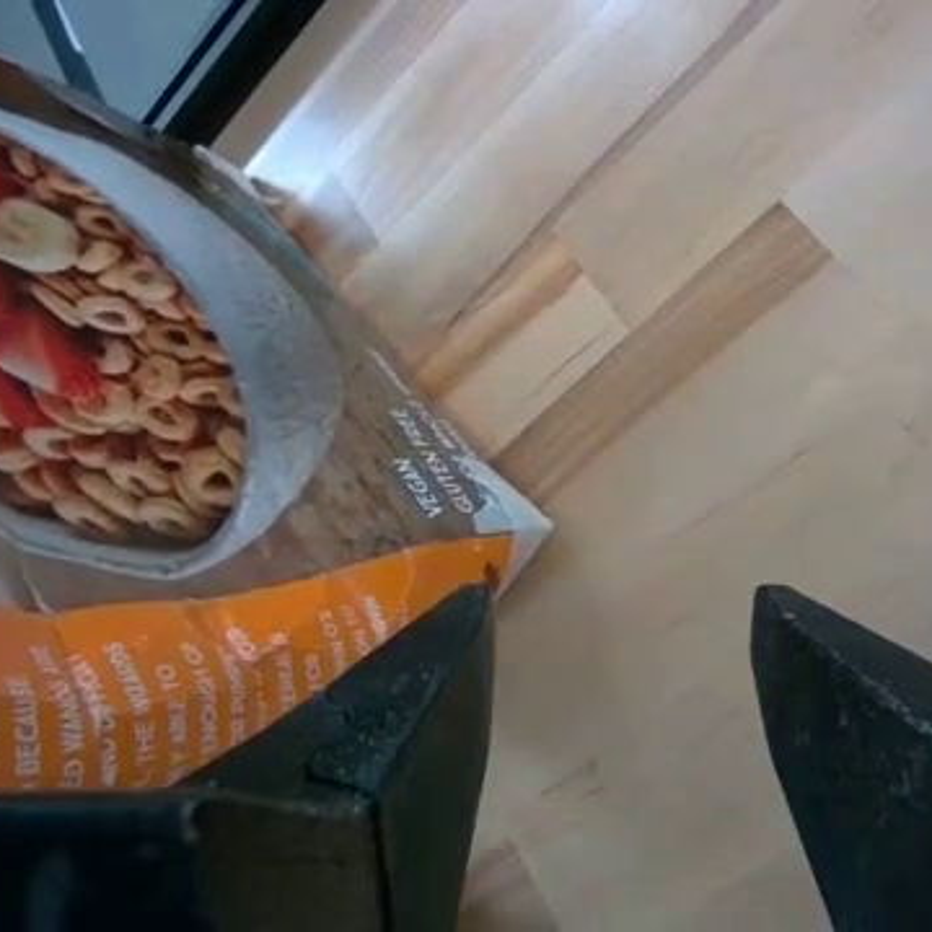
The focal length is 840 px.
The forward offset of the orange cereal box at (27, 441) from the gripper's fingertips along the gripper's axis is 1.9 inches.
Lining up the fingers on the orange cereal box at (27, 441) means moving them 4.2 inches to the left and 0.4 inches up.
